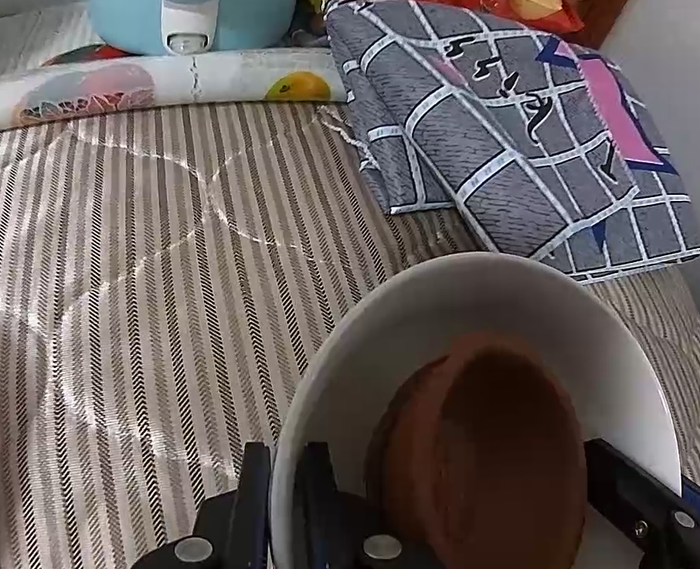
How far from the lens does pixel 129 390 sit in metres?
0.155

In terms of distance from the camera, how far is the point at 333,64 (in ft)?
0.846

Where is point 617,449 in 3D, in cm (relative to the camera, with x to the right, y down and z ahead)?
(8.7, 4.9, 12.7)

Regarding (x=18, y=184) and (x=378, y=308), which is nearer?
(x=378, y=308)

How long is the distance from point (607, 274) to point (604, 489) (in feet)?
0.638

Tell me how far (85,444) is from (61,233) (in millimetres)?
98

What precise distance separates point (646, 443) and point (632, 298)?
0.605 ft

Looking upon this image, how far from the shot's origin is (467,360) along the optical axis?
0.111 m

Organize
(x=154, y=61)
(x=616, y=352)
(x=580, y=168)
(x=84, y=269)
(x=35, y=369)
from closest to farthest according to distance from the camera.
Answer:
(x=616, y=352) < (x=35, y=369) < (x=84, y=269) < (x=154, y=61) < (x=580, y=168)

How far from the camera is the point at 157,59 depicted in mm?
225

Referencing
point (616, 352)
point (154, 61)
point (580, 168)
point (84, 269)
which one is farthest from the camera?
point (580, 168)

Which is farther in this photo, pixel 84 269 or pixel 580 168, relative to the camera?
pixel 580 168

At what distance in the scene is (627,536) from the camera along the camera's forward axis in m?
0.103

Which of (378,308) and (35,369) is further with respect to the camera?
(35,369)

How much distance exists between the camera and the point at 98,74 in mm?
211

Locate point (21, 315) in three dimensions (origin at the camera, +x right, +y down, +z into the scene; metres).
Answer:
(-0.131, 0.010, 0.158)

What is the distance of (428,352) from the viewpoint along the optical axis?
0.128 meters

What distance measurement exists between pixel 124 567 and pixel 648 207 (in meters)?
0.365

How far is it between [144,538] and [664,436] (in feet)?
0.555

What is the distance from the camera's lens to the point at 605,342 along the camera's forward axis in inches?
5.00

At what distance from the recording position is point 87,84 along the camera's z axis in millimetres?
208

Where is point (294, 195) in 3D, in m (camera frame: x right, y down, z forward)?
(-0.027, -0.044, 0.232)

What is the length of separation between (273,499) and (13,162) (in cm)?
22.4
